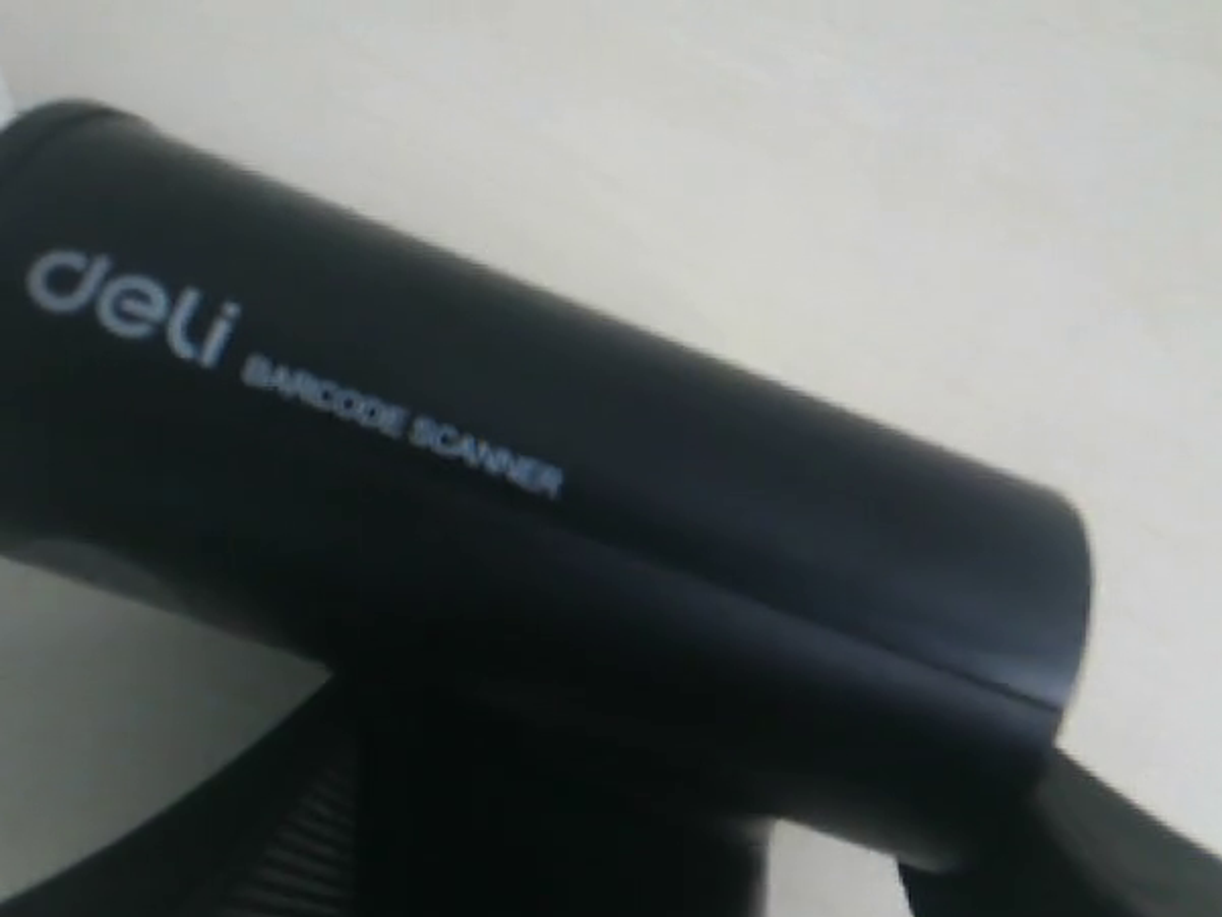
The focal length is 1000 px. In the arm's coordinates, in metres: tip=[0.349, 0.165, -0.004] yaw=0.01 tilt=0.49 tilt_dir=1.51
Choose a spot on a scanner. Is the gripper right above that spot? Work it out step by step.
Scanner: at (511, 529)
Going straight down, the gripper lands at: (643, 716)
Gap right in the image ~ -0.014 m
Gap up in the image ~ 0.020 m
Image right, in the arm's axes = (cos(yaw), sin(yaw)) = (cos(0.01), sin(0.01)) = (1.000, 0.010)
Image up, in the arm's axes = (-sin(yaw), cos(yaw)) = (-0.010, 1.000)
Move = gap right * image right + gap up * image up = -0.014 * (1.000, 0.010) + 0.020 * (-0.010, 1.000) = (-0.014, 0.020) m
Goal = tip + move = (0.349, 0.165) + (-0.014, 0.020) = (0.335, 0.185) m
Distance to move = sqrt((-0.014)**2 + 0.020**2) = 0.024 m
Lined up (within 0.02 m)? 0.024 >= 0.02, so no
